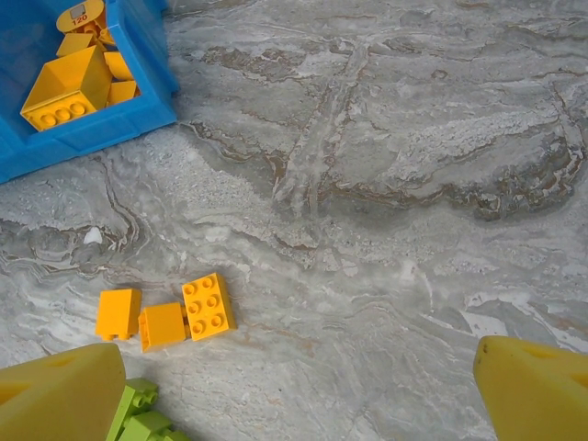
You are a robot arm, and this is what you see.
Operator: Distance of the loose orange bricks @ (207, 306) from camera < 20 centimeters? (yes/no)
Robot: No
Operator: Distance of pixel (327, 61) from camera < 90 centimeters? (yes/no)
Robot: Yes
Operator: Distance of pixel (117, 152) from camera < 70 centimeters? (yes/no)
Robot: Yes
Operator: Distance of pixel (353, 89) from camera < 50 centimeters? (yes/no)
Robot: Yes
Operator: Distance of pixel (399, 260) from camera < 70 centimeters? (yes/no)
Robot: Yes
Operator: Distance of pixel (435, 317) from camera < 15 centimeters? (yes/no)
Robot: No
